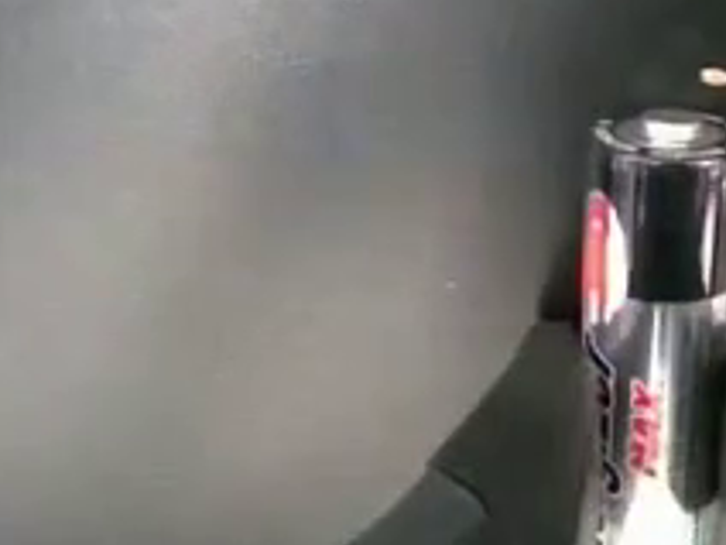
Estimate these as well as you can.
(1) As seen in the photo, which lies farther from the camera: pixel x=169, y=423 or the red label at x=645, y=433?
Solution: I think pixel x=169, y=423.
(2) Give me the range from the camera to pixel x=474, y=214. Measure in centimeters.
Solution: It's about 10.3 centimeters away.
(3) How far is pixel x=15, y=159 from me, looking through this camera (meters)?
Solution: It's 0.113 meters away.
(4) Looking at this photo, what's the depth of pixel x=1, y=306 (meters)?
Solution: I'd say 0.121 meters.
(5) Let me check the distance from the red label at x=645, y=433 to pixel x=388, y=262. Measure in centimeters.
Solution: Looks like 2.9 centimeters.
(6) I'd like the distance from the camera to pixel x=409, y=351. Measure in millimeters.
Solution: It's roughly 111 millimeters from the lens.
